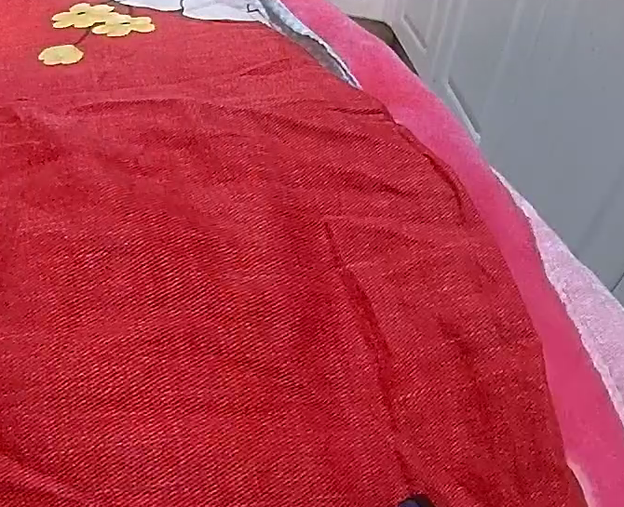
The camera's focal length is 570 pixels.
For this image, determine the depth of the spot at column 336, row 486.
98 millimetres

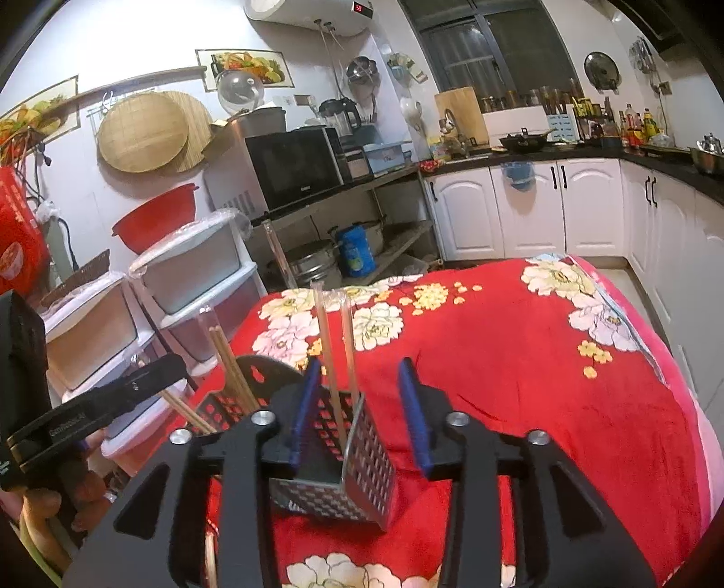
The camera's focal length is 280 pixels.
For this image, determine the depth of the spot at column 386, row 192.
1760 millimetres

